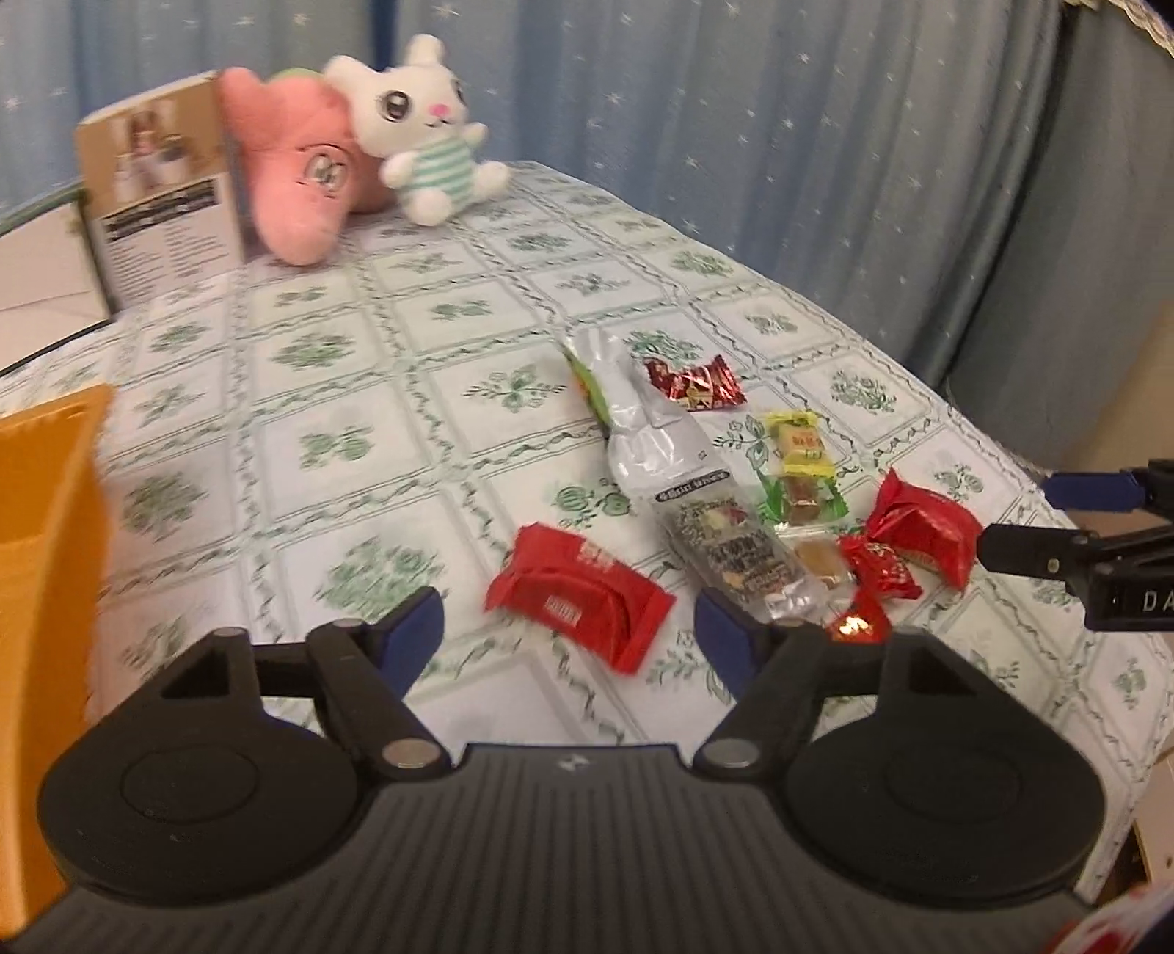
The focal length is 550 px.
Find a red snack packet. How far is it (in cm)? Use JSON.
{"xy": [560, 581], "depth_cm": 18.5}
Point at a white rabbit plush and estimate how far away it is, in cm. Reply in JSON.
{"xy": [409, 114], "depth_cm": 37.7}
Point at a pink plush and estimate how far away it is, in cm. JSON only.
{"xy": [307, 173], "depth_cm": 38.3}
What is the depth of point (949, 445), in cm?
28.9
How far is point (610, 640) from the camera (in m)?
0.182
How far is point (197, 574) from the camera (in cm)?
19.5
